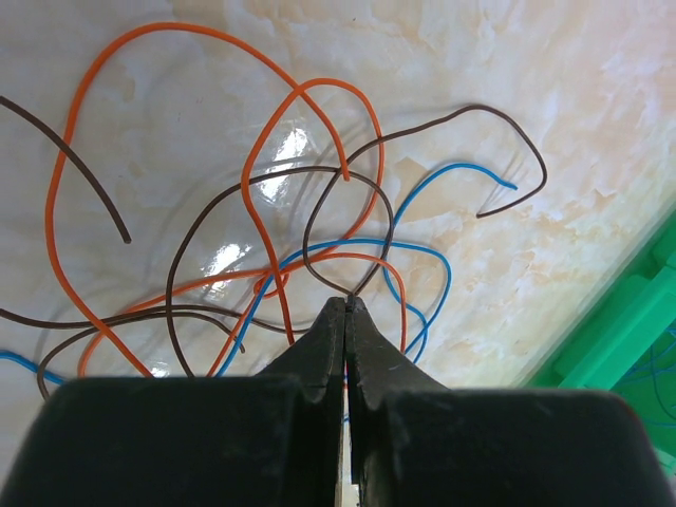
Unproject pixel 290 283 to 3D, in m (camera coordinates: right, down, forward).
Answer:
(-0.022, 0.012, 0.175)

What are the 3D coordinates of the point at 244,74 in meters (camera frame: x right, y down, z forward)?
(-0.031, -0.056, 0.128)

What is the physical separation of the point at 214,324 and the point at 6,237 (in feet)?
0.245

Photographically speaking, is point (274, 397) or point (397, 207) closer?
point (274, 397)

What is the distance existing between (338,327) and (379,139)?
83mm

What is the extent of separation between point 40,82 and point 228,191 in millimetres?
59

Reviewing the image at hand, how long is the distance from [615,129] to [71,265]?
27.1 cm

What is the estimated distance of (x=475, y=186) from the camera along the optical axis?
20.0 cm

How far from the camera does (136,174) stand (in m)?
0.127

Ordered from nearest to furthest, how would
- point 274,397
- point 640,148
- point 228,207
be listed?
1. point 274,397
2. point 228,207
3. point 640,148

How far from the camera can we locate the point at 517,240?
0.777ft

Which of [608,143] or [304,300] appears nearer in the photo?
[304,300]

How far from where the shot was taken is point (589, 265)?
0.293 meters

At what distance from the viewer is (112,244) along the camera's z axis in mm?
134

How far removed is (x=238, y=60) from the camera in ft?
0.410

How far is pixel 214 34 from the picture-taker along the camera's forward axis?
0.118 m

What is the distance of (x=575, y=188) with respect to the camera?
0.240 metres

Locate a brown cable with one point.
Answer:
(370, 277)
